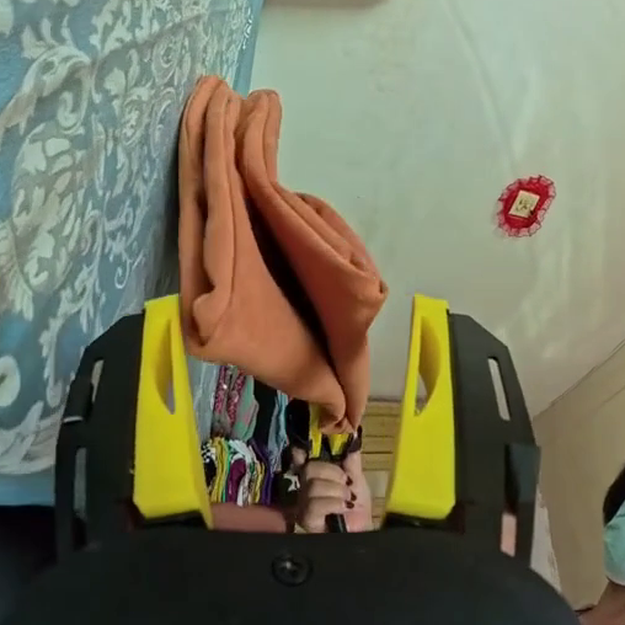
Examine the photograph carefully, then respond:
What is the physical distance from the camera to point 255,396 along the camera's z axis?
6.729 feet

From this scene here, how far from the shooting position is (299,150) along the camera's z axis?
134.3 centimetres

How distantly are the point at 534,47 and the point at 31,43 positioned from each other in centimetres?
172.5

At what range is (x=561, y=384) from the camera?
3.220 m

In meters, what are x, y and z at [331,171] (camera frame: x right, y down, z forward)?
(0.088, -0.609, 1.424)

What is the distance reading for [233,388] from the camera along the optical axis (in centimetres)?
202.4

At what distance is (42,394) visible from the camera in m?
0.156

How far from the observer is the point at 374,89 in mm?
1176

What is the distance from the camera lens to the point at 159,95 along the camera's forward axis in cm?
30.0

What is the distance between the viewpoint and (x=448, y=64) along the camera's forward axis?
110.4 cm

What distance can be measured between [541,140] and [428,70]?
68.9cm

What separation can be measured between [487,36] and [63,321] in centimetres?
162.1

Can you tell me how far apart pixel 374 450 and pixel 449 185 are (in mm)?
2014

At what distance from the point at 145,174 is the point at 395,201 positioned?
1.412m

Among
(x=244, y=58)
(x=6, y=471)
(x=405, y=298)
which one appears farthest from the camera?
(x=405, y=298)

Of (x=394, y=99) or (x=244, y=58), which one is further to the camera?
(x=394, y=99)

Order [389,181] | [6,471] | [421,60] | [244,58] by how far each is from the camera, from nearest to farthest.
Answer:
1. [6,471]
2. [244,58]
3. [421,60]
4. [389,181]

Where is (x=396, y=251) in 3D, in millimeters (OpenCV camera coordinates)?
(447, -319, 1780)

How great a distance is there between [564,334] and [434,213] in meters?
1.897

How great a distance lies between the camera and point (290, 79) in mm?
1126

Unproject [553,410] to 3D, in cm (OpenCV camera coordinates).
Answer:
(287.3, 115.5, 346.8)

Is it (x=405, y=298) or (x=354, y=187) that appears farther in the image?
(x=405, y=298)

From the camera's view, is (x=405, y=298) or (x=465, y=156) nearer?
(x=465, y=156)
